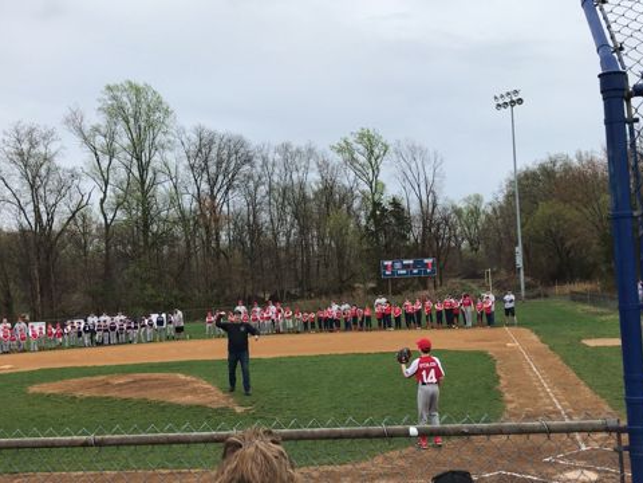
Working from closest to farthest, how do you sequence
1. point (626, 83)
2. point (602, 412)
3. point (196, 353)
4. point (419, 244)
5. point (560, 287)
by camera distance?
point (626, 83) < point (602, 412) < point (196, 353) < point (560, 287) < point (419, 244)

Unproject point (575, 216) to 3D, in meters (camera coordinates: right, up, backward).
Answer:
(25.39, 2.48, -65.36)

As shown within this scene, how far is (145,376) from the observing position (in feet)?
61.7

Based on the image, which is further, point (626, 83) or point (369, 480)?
point (369, 480)

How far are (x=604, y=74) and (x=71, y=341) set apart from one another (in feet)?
124

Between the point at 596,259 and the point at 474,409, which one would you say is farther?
the point at 596,259

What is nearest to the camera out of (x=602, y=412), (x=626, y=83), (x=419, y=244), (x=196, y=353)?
(x=626, y=83)

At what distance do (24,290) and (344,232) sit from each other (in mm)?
33407

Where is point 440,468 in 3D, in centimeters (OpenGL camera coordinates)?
(160, -307, -883)

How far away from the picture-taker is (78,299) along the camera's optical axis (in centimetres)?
6362

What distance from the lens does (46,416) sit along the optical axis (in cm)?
1447

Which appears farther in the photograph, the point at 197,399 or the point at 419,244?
the point at 419,244

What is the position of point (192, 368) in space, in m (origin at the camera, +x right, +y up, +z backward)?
(-4.28, -4.19, -21.58)

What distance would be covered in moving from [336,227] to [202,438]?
226 feet

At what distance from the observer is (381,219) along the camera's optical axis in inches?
2831

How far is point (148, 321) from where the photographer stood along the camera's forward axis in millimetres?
37208

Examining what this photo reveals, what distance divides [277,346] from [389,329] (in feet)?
26.0

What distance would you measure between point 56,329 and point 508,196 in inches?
2290

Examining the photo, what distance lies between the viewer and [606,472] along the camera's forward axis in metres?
7.82

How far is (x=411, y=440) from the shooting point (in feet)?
34.6

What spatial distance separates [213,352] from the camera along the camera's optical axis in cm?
2781

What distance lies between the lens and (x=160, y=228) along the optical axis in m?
64.2

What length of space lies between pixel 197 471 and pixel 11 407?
9.32 metres
